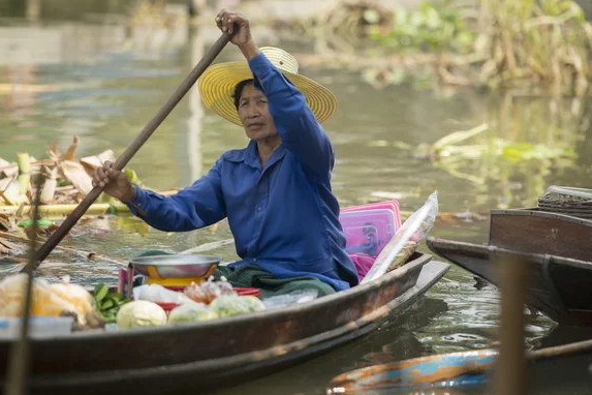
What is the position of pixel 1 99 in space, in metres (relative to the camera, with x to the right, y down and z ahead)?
(-3.28, -1.09, 21.68)

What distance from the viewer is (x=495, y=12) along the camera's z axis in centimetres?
2343

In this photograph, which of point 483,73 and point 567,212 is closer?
point 567,212

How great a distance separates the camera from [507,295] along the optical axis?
389 cm

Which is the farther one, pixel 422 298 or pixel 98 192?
pixel 422 298

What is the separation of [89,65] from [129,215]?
1626cm

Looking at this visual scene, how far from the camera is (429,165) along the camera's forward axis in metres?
16.4

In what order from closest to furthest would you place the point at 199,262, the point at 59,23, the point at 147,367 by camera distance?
the point at 147,367 → the point at 199,262 → the point at 59,23

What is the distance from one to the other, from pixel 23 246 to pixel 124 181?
2896mm

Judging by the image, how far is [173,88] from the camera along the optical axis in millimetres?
24767

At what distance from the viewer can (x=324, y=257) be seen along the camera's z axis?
781cm

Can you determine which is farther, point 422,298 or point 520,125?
point 520,125

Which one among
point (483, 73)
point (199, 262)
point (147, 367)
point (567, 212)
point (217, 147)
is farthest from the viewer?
point (483, 73)

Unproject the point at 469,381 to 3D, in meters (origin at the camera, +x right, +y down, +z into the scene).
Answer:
(0.62, 0.66, 6.98)

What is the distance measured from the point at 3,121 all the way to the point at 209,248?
827 cm

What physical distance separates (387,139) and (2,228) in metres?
8.88

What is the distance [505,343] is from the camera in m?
3.87

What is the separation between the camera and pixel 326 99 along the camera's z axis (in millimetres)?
8193

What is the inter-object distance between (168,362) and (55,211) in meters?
5.86

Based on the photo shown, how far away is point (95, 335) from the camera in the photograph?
5674 millimetres

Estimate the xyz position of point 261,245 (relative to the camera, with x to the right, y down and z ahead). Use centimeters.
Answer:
(-14, 19, 785)

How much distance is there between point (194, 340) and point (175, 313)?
365 mm

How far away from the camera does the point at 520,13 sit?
76.4ft
